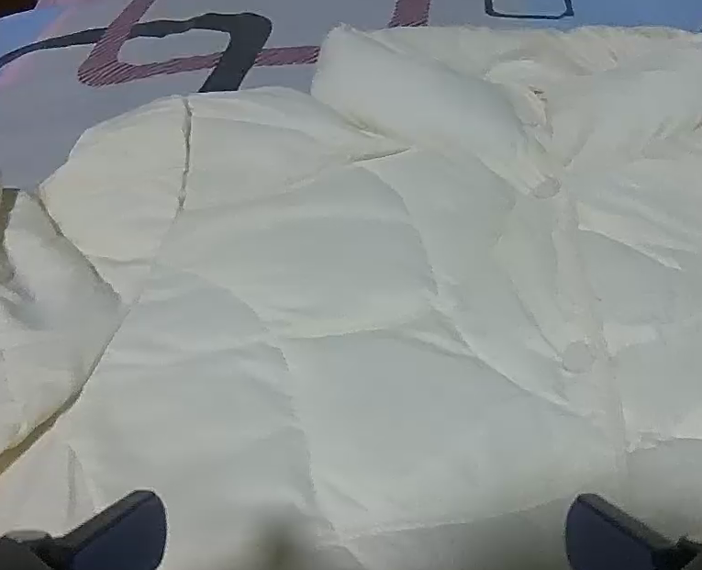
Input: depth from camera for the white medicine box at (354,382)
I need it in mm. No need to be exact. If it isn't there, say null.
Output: null
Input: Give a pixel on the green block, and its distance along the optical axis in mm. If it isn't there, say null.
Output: null
